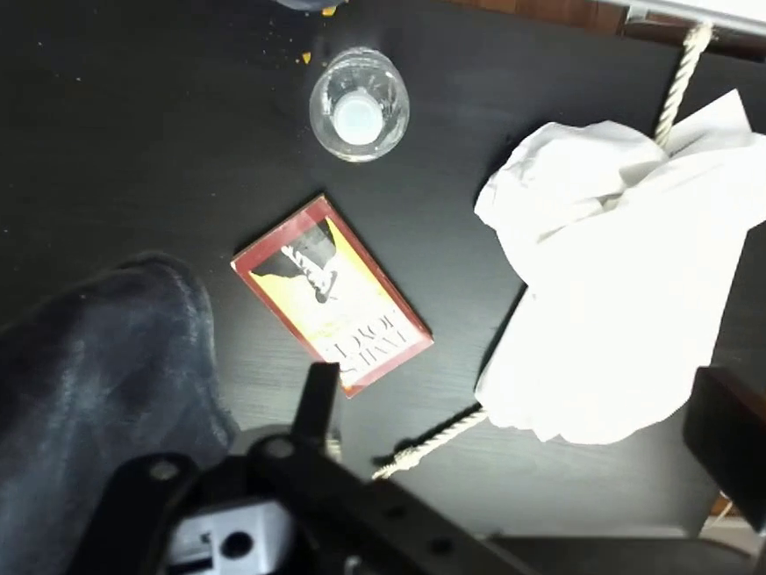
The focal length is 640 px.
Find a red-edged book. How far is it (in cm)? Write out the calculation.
Pixel: (334, 299)
Edge pixels: (274, 226), (387, 372)
Size in pixels = sqrt((387 - 274)^2 + (372 - 226)^2) = 185 px
Physical size ≈ 19.3 cm
Distance = focal length * physical size / size in pixels = 640 * 19.3 / 185 = 66.8 cm
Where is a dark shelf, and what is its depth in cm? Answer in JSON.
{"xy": [115, 158], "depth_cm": 57.6}
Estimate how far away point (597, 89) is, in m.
0.565
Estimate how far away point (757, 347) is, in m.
0.692
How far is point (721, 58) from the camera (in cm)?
55.6
